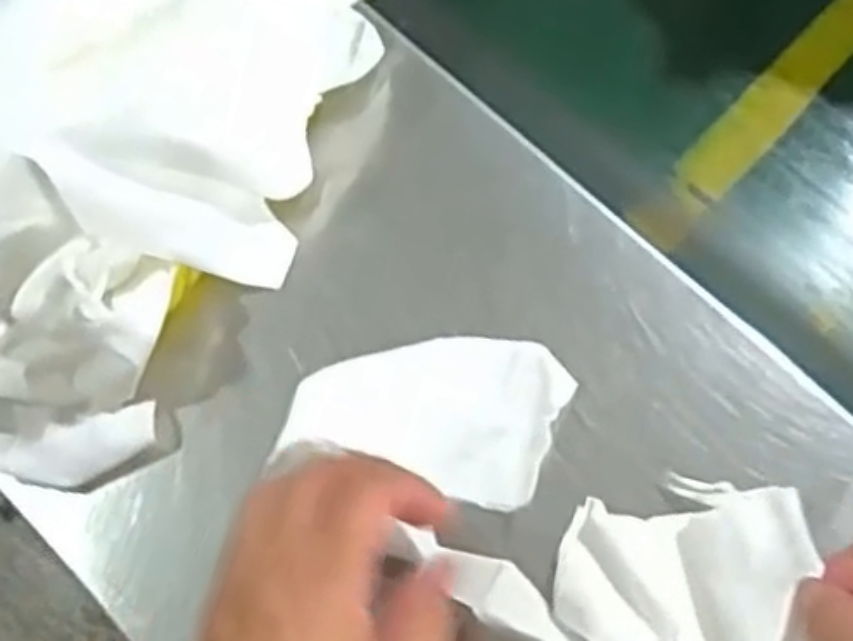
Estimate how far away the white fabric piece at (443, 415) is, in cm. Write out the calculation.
Endpoints: (297, 387), (552, 446)
Real size: about 10.4 cm
Apparent size = sqrt((552 - 297)^2 + (446 - 387)^2) = 262 px
Focal length: about 1110 px
Distance from the camera = focal length * real size / apparent size = 1110 * 10.4 / 262 = 44.1 cm
